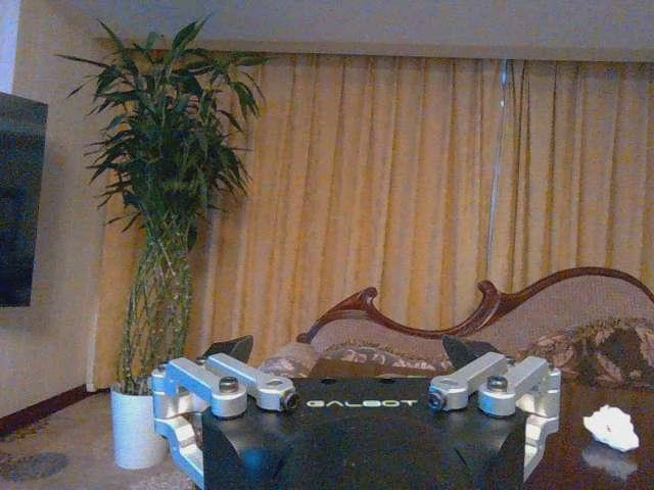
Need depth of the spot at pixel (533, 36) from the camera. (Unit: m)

2.142m.

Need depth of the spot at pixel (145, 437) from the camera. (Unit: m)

1.819m.

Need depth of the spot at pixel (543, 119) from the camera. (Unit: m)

2.466m.

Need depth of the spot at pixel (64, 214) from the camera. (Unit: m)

2.354m.

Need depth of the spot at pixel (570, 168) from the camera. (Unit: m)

2.438m.

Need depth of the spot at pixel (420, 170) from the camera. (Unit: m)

2.503m.

